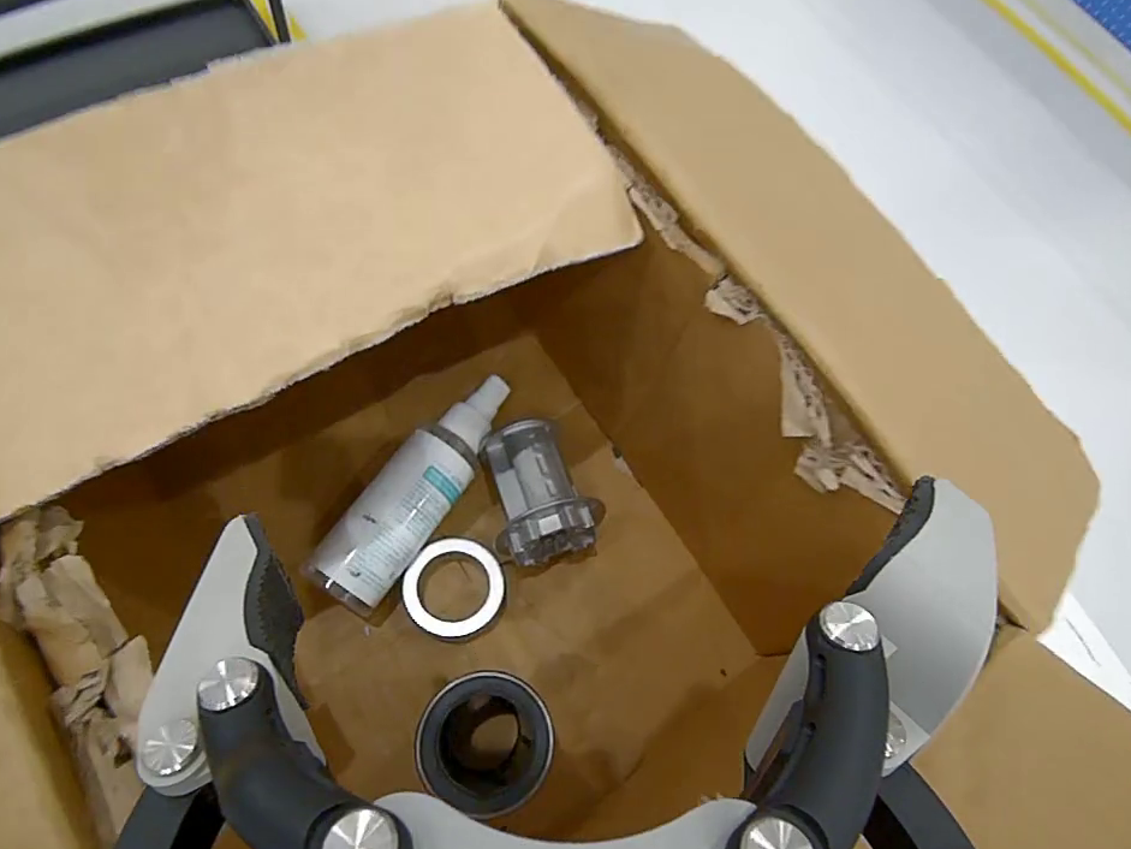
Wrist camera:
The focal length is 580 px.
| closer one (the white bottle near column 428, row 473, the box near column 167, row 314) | the box |
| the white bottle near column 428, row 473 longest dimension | 0.136m |
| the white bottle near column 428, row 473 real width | 0.038m |
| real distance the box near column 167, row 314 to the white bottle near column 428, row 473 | 0.135m |
